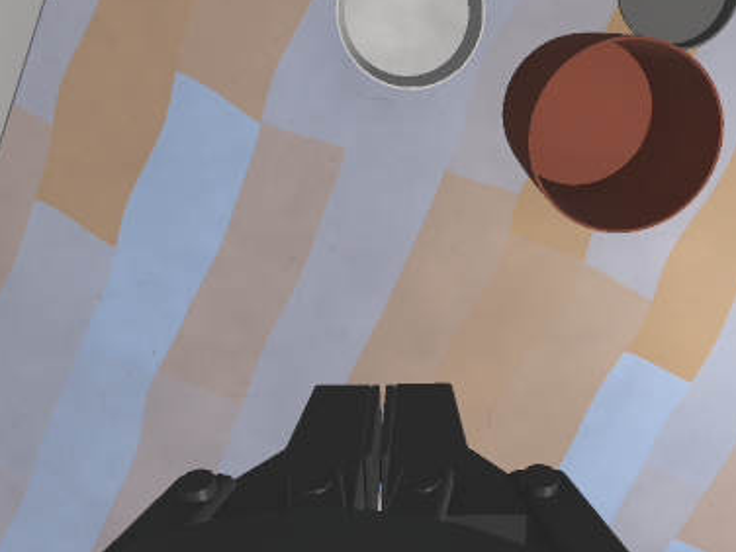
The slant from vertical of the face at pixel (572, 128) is 90 degrees.
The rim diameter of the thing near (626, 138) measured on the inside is 10 centimetres.
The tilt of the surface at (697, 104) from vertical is 0 degrees.
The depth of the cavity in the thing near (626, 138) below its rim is 10 centimetres.
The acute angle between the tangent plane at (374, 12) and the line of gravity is 90 degrees.
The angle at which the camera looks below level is 70 degrees.
